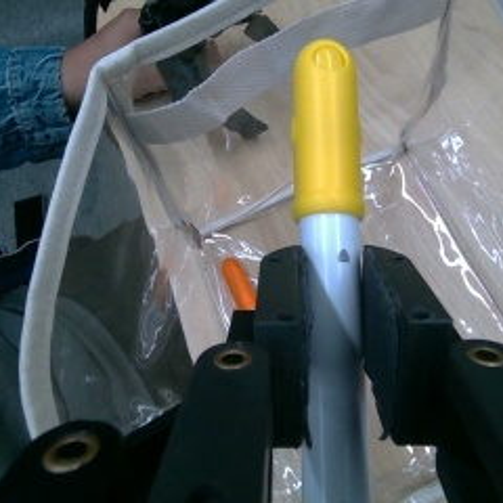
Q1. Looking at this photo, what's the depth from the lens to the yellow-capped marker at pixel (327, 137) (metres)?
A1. 0.13

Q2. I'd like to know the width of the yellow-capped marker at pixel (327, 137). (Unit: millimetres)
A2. 19

